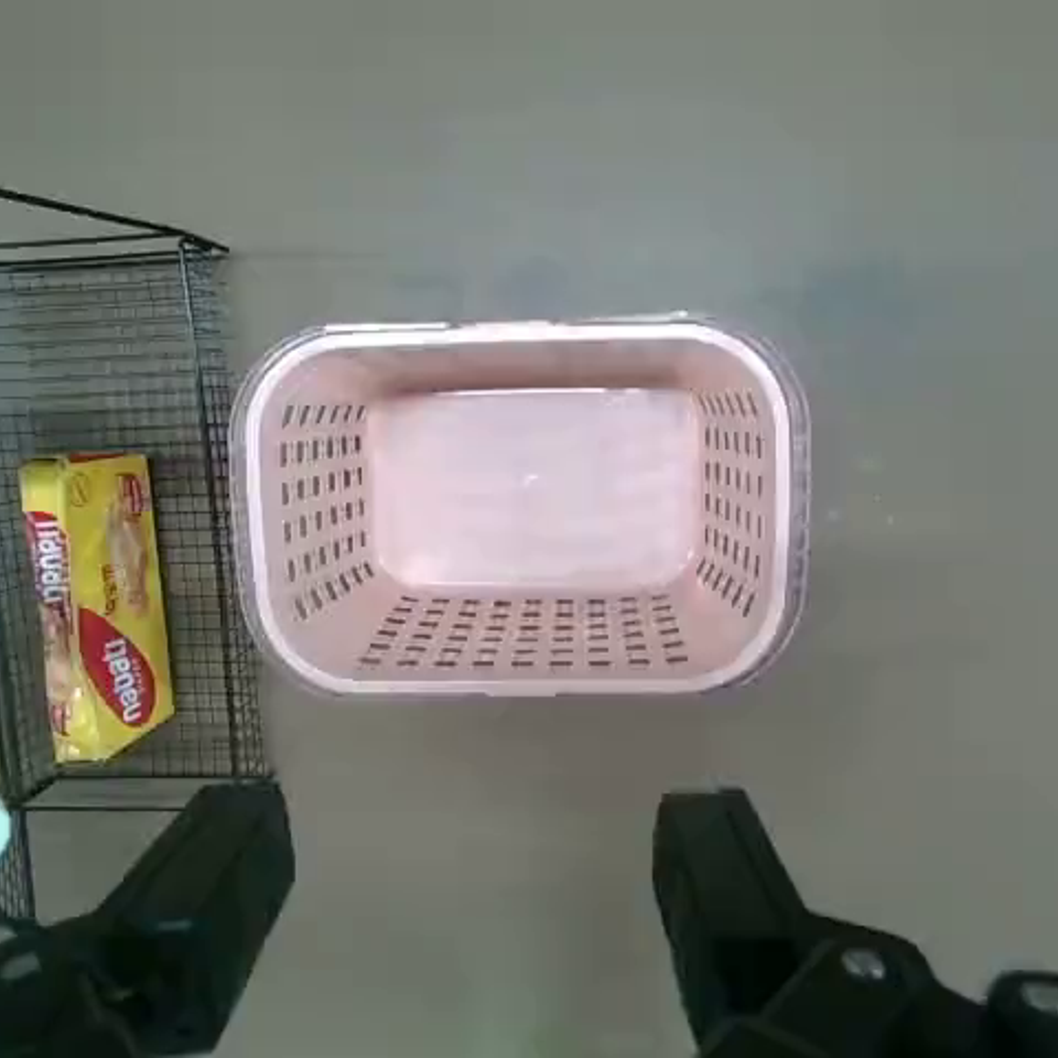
In real life, the pink basket is about 29.9 cm long.
The range from the camera to the pink basket is 49.4 cm.
Seen from the camera, the yellow packet lies at a depth of 56.4 cm.
From the yellow packet at pixel (x=93, y=618) to the pink basket at pixel (x=516, y=662) it is 29.2 cm.
The true width of the pink basket is 19.8 cm.
